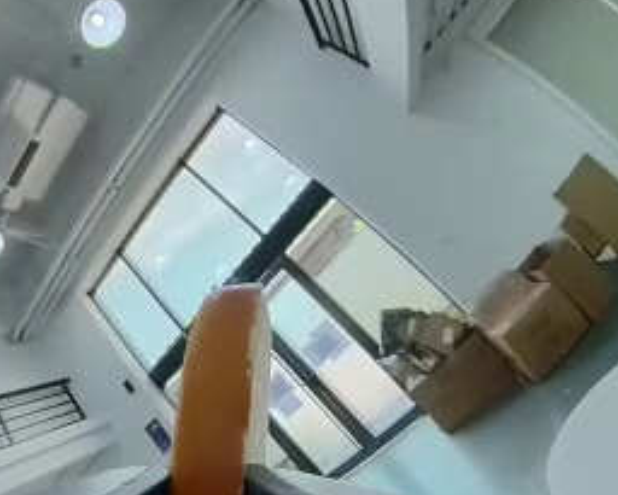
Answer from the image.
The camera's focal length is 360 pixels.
* **the spot at column 377, row 85 z-depth:** 12.6 feet
* **the spot at column 286, row 153 z-depth:** 14.1 feet
* **the spot at column 278, row 423 z-depth:** 13.7 feet
* **the spot at column 406, row 476 z-depth:** 11.2 feet
